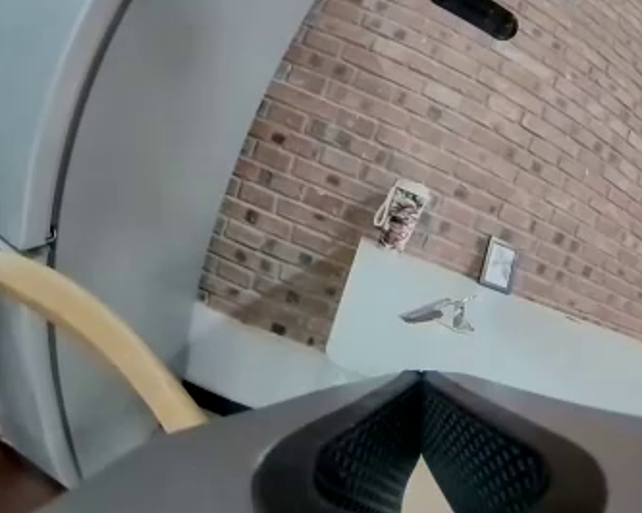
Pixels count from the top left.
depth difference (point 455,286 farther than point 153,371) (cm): 39.7
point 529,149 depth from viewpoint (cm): 66.9
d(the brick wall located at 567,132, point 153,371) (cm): 106.6
